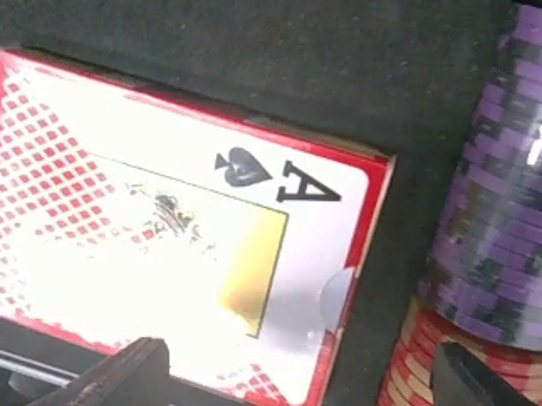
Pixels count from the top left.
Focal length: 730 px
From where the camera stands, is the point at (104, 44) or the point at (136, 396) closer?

The point at (136, 396)

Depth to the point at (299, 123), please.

165 millimeters

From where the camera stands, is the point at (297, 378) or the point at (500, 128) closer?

The point at (500, 128)

